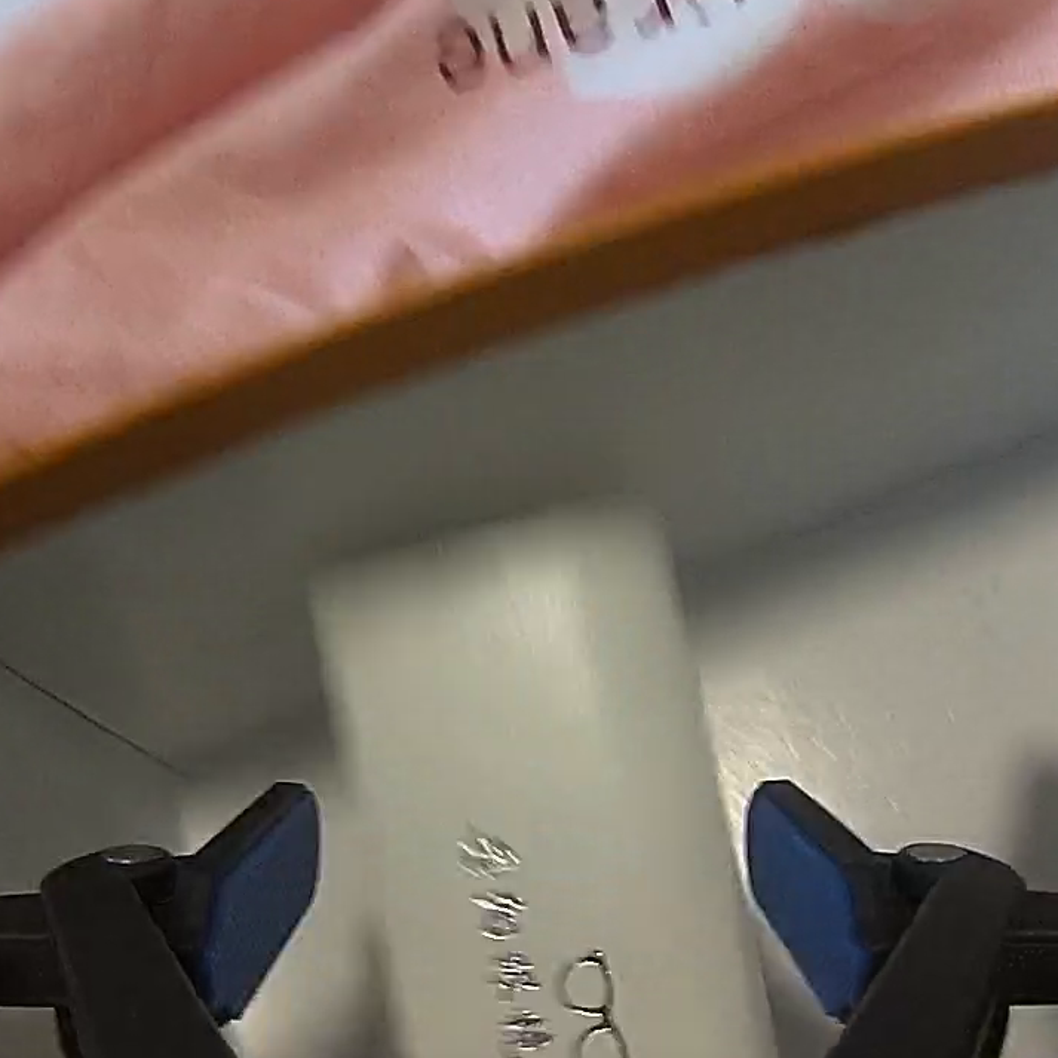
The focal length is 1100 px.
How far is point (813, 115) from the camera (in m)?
0.209
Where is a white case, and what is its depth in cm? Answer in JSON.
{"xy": [530, 739], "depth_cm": 15.9}
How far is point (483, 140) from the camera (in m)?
0.224
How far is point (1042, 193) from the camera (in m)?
0.134
